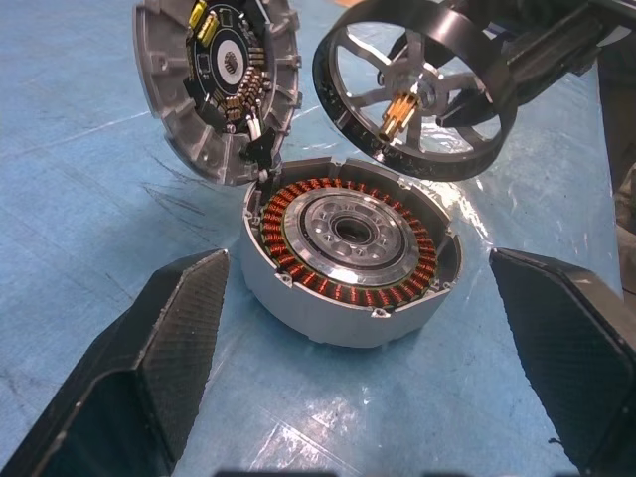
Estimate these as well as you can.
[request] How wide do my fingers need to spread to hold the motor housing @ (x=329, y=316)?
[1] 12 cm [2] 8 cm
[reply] [2]
